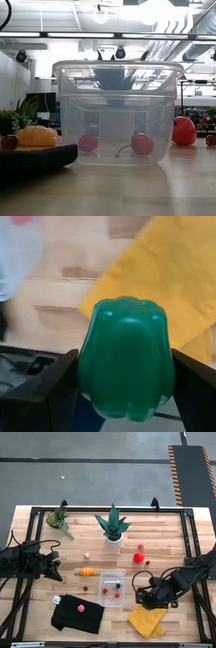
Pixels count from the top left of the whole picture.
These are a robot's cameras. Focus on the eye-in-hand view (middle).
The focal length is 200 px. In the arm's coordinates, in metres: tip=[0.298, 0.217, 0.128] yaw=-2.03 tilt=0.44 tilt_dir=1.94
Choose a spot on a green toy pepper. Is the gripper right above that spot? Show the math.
Green toy pepper: at (125, 348)
Where the gripper would land: (125, 358)
Gap right in the picture ≈ 0.002 m
Gap up in the picture ≈ 0.027 m
Picture right, in the arm's axes = (cos(yaw), sin(yaw)) = (cos(-2.03), sin(-2.03)) = (-0.443, -0.896)
Picture up, in the arm's axes = (-sin(yaw), cos(yaw)) = (0.896, -0.443)
Move = gap right × picture right + gap up × picture up = 0.002 × (-0.443, -0.896) + 0.027 × (0.896, -0.443) = (0.023, -0.014) m
Target = tip + move = (0.298, 0.217) + (0.023, -0.014) = (0.321, 0.203) m
Distance to move = √(0.023² + (-0.014)²) = 0.027 m
Lined up (within 0.02 m)? 0.027 ≥ 0.02, so no
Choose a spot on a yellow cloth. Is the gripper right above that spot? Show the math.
Yellow cloth: at (211, 276)
Where the gripper would land: (125, 358)
Gap right in the picture ≈ 0.055 m
Gap up in the picture ≈ 0.002 m
Picture right, in the arm's axes = (cos(yaw), sin(yaw)) = (cos(-2.03), sin(-2.03)) = (-0.443, -0.896)
Picture up, in the arm's axes = (-sin(yaw), cos(yaw)) = (0.896, -0.443)
Move = gap right × picture right + gap up × picture up = 0.055 × (-0.443, -0.896) + 0.002 × (0.896, -0.443) = (-0.023, -0.050) m
Target = tip + move = (0.298, 0.217) + (-0.023, -0.050) = (0.275, 0.167) m
Distance to move = √((-0.023)² + (-0.050)²) = 0.055 m
Lined up (within 0.02 m)? 0.055 ≥ 0.02, so no
